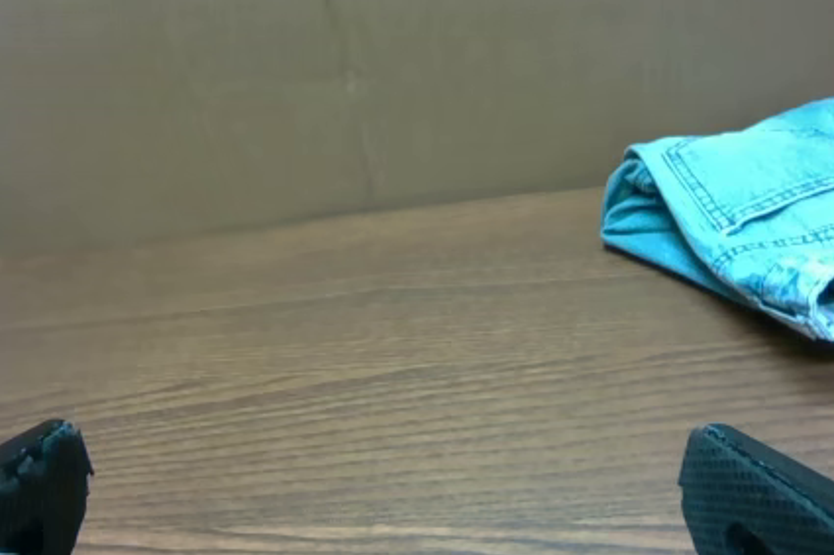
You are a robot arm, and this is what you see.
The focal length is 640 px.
Operator: What is the distance that the fingertips are from the denim? [mm] Reply in plain English.
Robot: About 392 millimeters from the denim.
